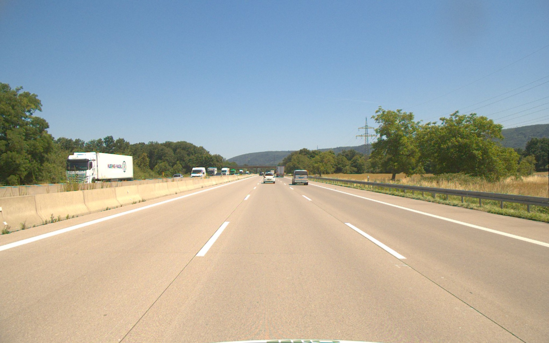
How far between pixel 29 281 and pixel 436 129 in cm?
5333

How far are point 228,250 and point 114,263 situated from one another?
2.19 metres

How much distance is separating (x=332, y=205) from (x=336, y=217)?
5856 mm

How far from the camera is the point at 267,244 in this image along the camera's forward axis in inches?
390

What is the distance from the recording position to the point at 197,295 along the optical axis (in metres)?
5.79

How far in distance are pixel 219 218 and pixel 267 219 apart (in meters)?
1.62

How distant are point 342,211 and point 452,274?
1159cm

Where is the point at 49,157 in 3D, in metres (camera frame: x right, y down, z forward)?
(-37.07, -1.81, 74.70)

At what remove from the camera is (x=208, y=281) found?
6482 millimetres

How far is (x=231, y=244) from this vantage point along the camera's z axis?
32.3 feet

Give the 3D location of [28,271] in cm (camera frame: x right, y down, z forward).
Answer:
(-390, 152, 718)

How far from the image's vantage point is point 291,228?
41.4ft

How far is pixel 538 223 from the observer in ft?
48.3

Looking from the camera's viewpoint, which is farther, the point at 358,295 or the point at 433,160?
the point at 433,160

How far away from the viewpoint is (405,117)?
7433 centimetres

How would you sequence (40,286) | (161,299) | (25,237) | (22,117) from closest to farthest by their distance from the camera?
1. (161,299)
2. (40,286)
3. (25,237)
4. (22,117)

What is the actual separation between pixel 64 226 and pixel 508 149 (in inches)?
2046

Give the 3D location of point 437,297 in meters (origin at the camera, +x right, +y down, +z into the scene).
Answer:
(1.91, 1.48, 5.55)

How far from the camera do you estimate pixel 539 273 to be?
7245 millimetres

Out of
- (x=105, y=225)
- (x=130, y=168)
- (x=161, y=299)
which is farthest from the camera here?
(x=130, y=168)

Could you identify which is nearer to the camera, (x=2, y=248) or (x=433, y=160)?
(x=2, y=248)

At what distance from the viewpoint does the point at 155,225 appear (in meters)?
13.2

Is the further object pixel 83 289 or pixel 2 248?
pixel 2 248
